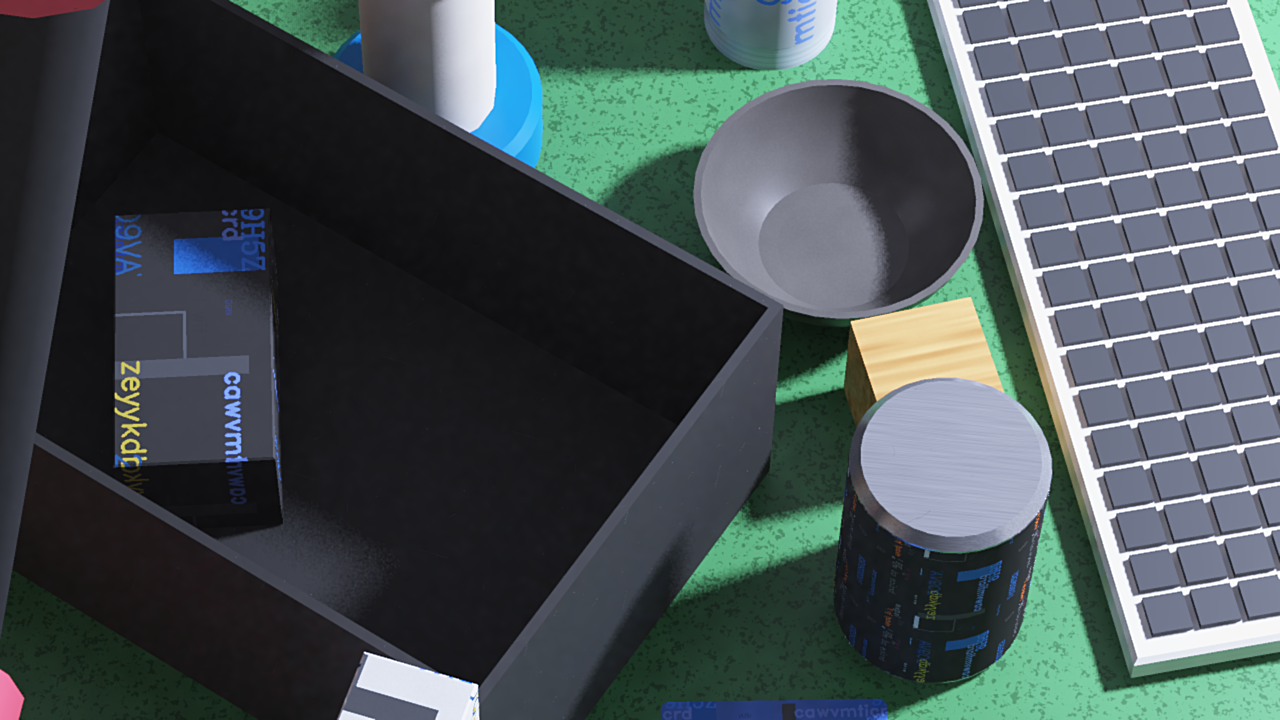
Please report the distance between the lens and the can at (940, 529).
About 1.46 meters.
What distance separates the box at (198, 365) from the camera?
About 1.56 meters.
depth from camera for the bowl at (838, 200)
About 1.66 meters.
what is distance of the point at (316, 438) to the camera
About 1.60 meters.
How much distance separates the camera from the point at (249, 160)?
About 1.65 meters.
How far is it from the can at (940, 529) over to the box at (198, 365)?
About 0.30 meters.
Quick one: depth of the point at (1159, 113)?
About 1.67 meters.
